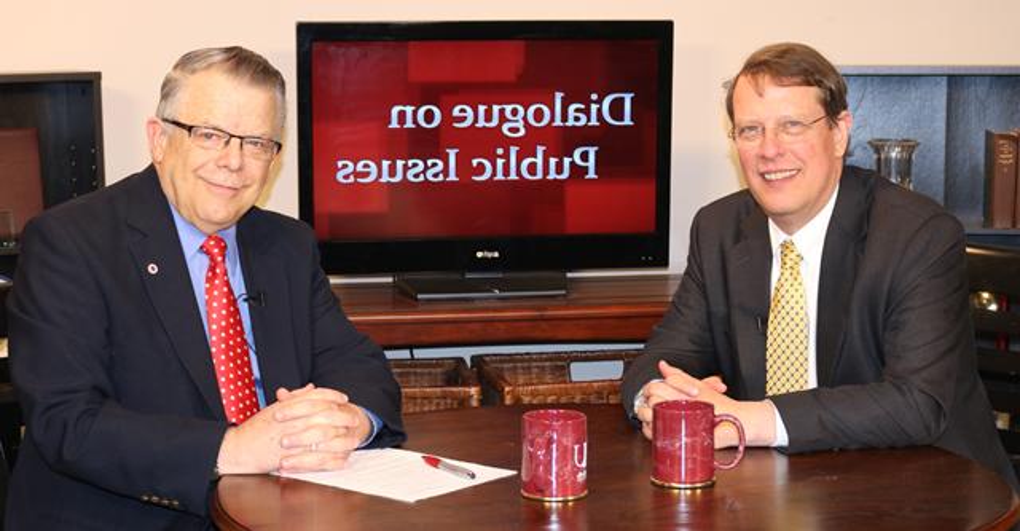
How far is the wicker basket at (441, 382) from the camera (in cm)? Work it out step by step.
Edge pixels: (400, 389), (478, 381)
Actual size parallel to the image plane: about 21.3 cm
Size in pixels = sqrt((478 - 400)^2 + (389 - 381)^2) = 78 px
Focal length: about 1620 px
Distance from the camera = focal length * actual size / size in pixels = 1620 * 21.3 / 78 = 442.4 cm
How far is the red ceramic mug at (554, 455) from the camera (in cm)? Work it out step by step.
Edge pixels: (553, 408), (553, 501)
Actual size parallel to the image plane: about 13.2 cm
Size in pixels = 501 - 408 = 93 px
Distance from the camera = focal length * actual size / size in pixels = 1620 * 13.2 / 93 = 229.9 cm
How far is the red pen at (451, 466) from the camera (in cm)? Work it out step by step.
Edge pixels: (421, 457), (476, 476)
Actual size parallel to the image plane: about 8.9 cm
Size in pixels = sqrt((476 - 421)^2 + (476 - 457)^2) = 58 px
Distance from the camera = focal length * actual size / size in pixels = 1620 * 8.9 / 58 = 248.6 cm
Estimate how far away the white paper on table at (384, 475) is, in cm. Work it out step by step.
Edge pixels: (280, 475), (516, 472)
Actual size parallel to the image plane: about 35.2 cm
Size in pixels = sqrt((516 - 280)^2 + (475 - 472)^2) = 236 px
Distance from the camera = focal length * actual size / size in pixels = 1620 * 35.2 / 236 = 241.6 cm
